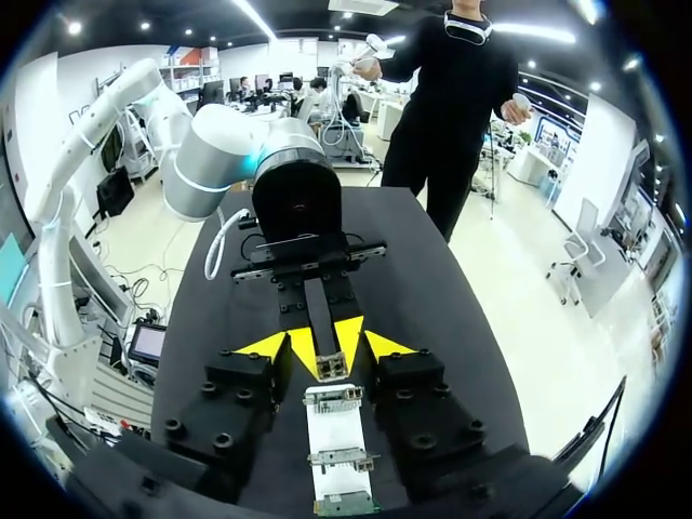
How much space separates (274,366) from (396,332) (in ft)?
1.149

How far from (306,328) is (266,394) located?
76 mm

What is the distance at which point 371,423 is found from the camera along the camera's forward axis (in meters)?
0.272

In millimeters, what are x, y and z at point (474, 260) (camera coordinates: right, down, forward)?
(1185, 65, 1659)

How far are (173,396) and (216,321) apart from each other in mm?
178

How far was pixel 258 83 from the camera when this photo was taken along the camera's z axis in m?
2.251

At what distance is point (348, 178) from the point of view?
7.887 ft

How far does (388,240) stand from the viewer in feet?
1.839

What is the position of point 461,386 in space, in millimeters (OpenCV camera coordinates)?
(224, 235, 302)

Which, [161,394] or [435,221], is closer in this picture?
[161,394]

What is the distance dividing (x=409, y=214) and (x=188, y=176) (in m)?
0.572

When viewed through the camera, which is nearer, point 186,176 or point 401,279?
point 186,176

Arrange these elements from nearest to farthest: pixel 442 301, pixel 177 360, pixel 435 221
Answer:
pixel 177 360, pixel 442 301, pixel 435 221

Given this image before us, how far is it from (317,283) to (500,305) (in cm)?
158.0

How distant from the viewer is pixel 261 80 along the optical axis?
2259 mm

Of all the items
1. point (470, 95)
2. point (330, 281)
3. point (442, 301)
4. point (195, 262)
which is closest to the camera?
point (330, 281)

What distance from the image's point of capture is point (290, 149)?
0.514 ft

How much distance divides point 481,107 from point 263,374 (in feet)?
3.299

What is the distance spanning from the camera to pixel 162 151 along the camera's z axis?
0.914 ft

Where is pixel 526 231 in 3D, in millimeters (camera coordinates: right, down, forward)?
(2340, -247, 2028)

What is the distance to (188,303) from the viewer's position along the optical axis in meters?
0.408

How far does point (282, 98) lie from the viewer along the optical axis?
1.900m

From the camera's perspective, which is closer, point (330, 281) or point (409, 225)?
point (330, 281)
